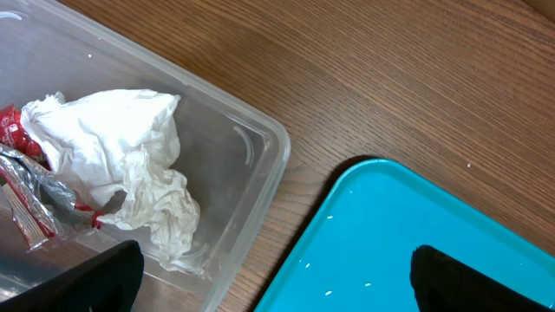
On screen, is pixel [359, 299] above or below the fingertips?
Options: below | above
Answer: below
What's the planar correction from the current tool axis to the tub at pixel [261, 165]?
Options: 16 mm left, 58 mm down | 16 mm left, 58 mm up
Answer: 16 mm left, 58 mm down
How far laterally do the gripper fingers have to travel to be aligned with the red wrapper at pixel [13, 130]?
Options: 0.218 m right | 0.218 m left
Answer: 0.218 m left
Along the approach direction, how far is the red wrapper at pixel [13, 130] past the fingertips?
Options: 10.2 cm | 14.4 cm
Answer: 14.4 cm
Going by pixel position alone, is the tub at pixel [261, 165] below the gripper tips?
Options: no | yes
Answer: no
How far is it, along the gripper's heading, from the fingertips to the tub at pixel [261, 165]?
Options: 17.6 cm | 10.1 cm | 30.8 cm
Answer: 17.6 cm
